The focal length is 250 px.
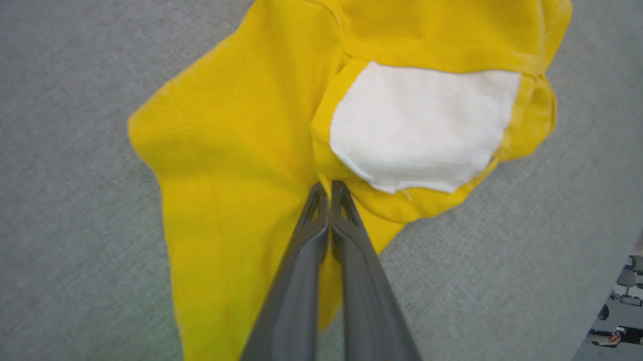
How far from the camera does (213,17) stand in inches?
4.11

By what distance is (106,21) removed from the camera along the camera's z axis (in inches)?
3.78

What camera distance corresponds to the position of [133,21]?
0.097 meters

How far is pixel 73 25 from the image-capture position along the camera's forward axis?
9.4 cm

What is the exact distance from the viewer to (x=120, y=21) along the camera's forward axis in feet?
0.317

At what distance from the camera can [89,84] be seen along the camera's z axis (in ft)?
0.310

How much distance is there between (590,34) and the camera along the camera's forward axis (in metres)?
0.140

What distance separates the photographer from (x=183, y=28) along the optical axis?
0.102 metres
